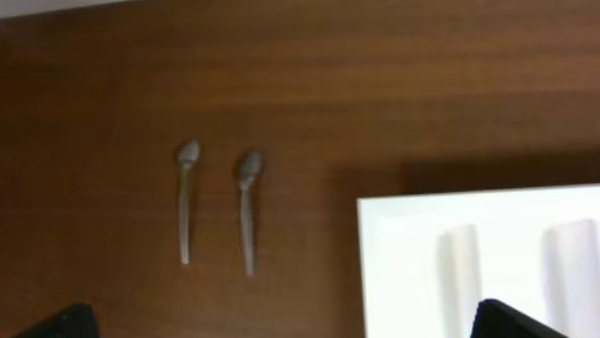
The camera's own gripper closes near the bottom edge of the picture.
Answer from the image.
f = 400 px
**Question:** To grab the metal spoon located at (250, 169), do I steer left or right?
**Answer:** Left

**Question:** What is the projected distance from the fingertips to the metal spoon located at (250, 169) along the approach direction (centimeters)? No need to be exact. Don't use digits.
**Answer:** Thirty-two centimetres

